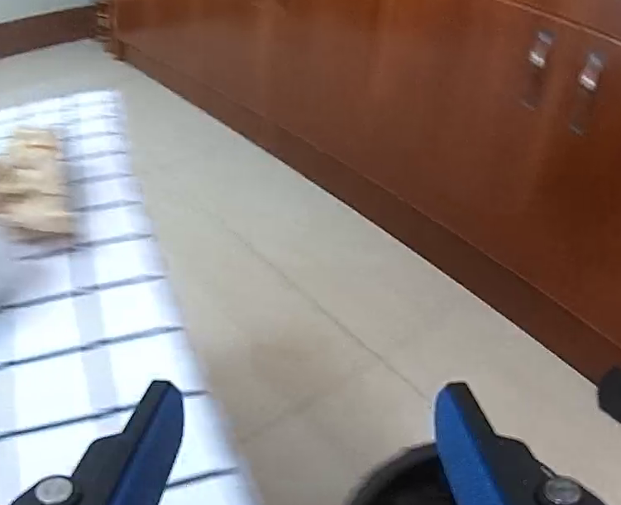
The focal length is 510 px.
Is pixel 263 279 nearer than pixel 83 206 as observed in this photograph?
No

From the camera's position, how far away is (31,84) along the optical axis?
178.0 cm

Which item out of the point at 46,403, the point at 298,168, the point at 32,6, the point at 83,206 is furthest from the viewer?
the point at 32,6

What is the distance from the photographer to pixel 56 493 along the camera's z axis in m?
0.069

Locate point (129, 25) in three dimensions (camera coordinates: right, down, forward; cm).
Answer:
(-73.1, -92.7, 181.4)

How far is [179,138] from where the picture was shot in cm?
141.2

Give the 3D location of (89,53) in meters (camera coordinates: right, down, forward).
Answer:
(-1.054, -0.961, 2.128)

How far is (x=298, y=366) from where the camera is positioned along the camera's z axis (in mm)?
793

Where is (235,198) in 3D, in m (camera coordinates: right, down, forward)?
(-0.177, -0.127, 1.174)

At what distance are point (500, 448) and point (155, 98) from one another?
177.9 cm

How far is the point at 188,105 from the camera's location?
161.7 cm

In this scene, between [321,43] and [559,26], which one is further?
[321,43]

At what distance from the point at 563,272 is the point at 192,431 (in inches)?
30.20

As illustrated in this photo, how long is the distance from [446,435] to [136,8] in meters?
2.016

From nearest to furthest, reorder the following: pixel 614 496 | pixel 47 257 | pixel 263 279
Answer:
pixel 47 257
pixel 614 496
pixel 263 279

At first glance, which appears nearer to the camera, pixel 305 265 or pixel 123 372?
pixel 123 372

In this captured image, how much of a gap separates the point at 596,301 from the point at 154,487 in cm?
83.3

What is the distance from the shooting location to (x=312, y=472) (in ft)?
2.110

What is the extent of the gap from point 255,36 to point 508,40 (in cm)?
71.9

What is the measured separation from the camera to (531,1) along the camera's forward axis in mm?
655

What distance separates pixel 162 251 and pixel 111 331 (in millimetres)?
805

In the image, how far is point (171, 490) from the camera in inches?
6.46

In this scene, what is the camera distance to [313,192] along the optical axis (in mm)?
1226
